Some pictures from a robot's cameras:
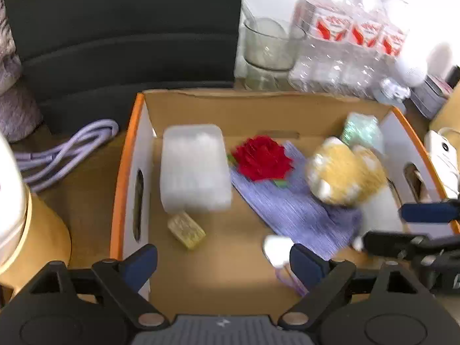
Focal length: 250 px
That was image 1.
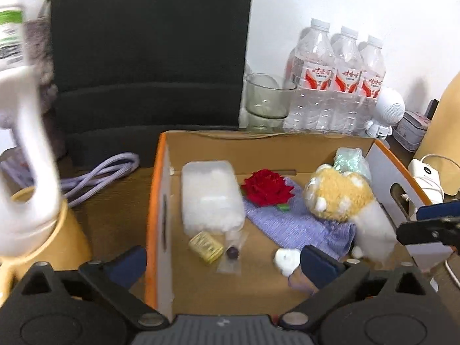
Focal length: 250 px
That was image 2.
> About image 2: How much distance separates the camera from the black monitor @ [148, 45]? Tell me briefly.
0.245 meters.
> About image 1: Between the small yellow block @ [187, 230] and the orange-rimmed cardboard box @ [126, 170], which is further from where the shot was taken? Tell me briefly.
The small yellow block is the more distant one.
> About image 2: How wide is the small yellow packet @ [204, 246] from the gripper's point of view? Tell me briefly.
0.035 meters
